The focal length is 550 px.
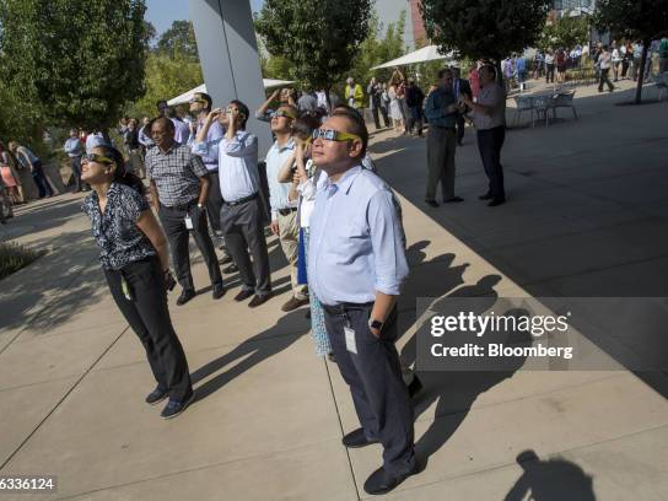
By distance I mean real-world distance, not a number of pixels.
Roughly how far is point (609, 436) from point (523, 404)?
51cm

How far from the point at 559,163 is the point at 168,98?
23.2 m

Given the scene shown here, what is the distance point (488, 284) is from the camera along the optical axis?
500 cm

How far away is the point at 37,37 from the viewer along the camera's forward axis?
1054 cm

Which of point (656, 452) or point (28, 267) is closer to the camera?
point (656, 452)

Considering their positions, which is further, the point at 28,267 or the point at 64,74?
the point at 64,74

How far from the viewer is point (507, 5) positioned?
12221 millimetres

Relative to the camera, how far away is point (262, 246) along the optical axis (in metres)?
5.30

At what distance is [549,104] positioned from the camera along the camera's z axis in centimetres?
1387

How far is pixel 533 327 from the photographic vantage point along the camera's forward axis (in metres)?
4.11

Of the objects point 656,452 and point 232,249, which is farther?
point 232,249

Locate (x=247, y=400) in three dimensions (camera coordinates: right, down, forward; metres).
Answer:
(-0.60, 1.04, 3.87)

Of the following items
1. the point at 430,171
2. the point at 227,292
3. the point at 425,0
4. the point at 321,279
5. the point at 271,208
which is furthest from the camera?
the point at 425,0

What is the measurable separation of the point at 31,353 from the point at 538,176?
7.29m

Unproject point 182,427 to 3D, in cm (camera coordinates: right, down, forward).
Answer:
(-100, 117, 369)

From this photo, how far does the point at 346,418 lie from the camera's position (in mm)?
3472

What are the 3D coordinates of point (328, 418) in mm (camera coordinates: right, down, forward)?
(-34, 1059, 3504)

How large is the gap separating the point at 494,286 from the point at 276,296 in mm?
2150

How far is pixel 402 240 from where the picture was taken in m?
2.51

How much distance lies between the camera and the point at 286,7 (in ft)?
43.7

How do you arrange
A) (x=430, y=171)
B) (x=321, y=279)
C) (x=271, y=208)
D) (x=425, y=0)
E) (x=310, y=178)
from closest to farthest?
1. (x=321, y=279)
2. (x=310, y=178)
3. (x=271, y=208)
4. (x=430, y=171)
5. (x=425, y=0)

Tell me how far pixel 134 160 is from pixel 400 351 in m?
15.1

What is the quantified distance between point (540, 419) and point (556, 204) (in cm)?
448
